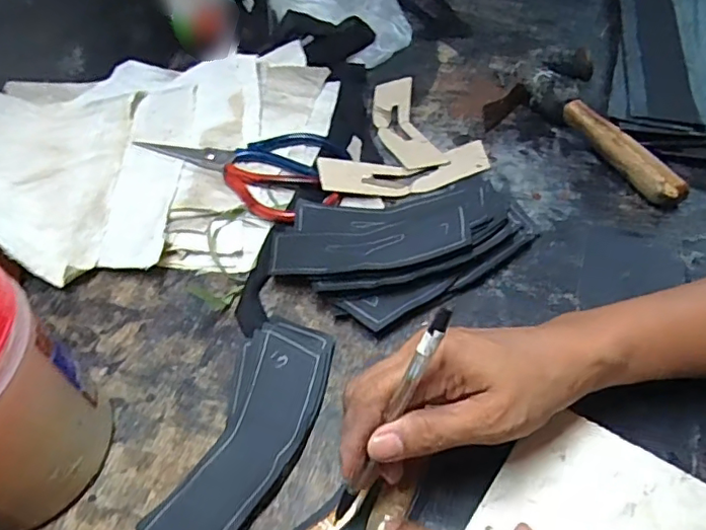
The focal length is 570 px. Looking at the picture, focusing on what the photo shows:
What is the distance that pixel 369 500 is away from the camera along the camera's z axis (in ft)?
1.049

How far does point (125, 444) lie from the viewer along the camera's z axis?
36.9 centimetres

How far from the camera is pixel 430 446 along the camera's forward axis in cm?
26.2

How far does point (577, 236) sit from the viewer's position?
41.7 centimetres

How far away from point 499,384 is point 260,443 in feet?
0.517

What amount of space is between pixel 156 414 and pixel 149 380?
2.9 centimetres

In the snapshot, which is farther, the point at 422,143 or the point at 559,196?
the point at 422,143

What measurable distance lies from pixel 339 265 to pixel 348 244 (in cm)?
2.3

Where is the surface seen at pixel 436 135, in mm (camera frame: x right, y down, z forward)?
(77, -119, 517)

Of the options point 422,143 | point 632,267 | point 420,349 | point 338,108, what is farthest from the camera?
point 338,108

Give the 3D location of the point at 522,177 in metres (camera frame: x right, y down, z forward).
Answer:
(0.141, -0.072, 0.466)

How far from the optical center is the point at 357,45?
593 mm

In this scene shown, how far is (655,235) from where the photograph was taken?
1.341 ft

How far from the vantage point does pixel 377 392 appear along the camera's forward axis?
26.6cm

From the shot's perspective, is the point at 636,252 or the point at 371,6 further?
the point at 371,6

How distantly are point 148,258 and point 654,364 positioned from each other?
35.0 cm

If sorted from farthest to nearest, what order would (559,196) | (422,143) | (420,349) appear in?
(422,143), (559,196), (420,349)

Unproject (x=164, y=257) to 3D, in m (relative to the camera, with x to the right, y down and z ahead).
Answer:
(-0.150, -0.006, 0.459)

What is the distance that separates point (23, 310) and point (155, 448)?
0.121 m

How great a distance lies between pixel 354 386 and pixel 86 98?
0.446 m

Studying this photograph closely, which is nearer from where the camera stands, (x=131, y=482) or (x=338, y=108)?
(x=131, y=482)

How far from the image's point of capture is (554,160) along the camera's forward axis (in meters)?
0.473

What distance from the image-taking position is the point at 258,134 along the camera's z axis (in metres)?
0.534
